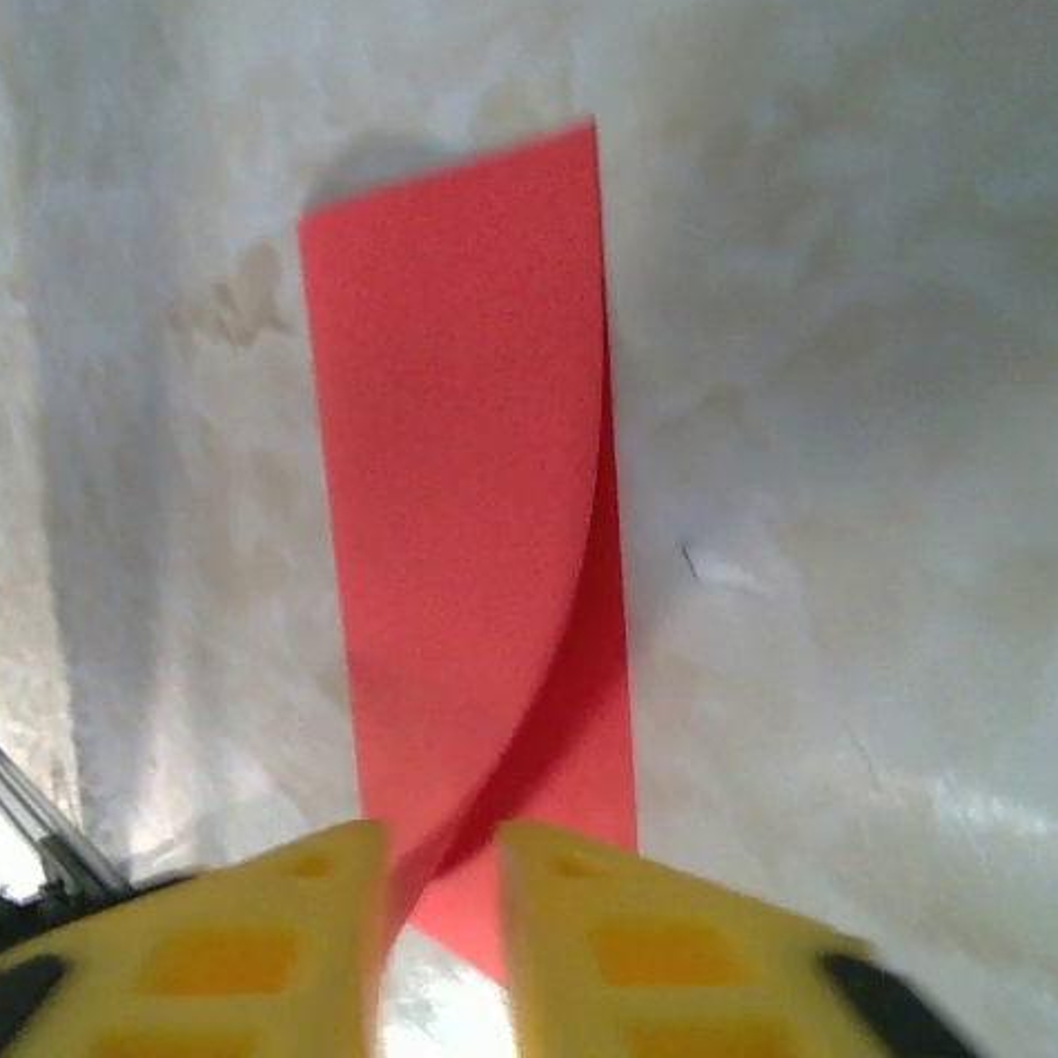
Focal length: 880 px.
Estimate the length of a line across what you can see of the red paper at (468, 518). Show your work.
Real span: about 19.3 cm
Opposite edges: (447, 172), (497, 976)
Span in the image = sqrt((497 - 447)^2 + (976 - 172)^2) = 806 px
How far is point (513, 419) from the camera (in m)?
0.181
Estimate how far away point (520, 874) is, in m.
0.078
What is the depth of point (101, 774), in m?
0.461
